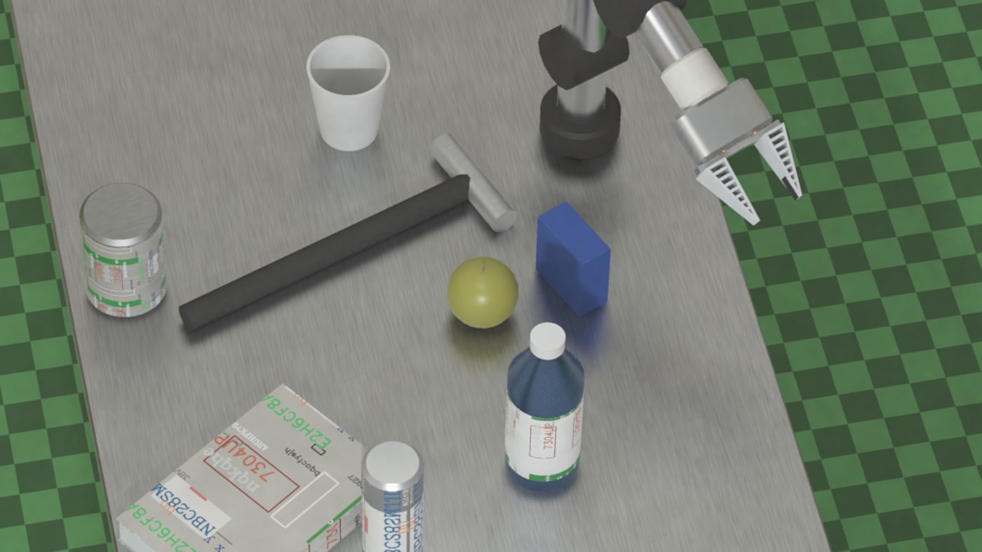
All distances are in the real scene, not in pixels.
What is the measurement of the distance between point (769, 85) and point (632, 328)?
48.42 inches

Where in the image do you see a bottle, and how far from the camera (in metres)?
(544,412), 3.747 metres

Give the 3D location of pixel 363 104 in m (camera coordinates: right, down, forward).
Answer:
(-0.117, -0.159, 4.017)

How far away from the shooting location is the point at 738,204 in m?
3.796

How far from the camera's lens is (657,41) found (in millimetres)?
3809

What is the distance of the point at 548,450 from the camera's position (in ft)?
12.434

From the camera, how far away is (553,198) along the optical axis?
4048 mm

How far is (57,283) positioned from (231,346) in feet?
3.387

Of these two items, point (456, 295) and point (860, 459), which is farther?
point (860, 459)

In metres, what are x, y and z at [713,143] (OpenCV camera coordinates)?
(0.194, -0.116, 3.797)

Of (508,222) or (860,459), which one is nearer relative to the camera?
(508,222)

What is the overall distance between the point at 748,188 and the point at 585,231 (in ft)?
3.724

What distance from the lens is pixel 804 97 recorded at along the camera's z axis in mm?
5126

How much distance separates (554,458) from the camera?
380.1 cm

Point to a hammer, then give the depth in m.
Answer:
(363, 234), 3.987 m

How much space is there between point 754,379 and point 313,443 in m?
0.408

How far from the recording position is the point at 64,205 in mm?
4032

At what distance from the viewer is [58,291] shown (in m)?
4.924

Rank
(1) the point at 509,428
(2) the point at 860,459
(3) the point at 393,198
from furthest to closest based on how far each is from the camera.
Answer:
(2) the point at 860,459 > (3) the point at 393,198 > (1) the point at 509,428
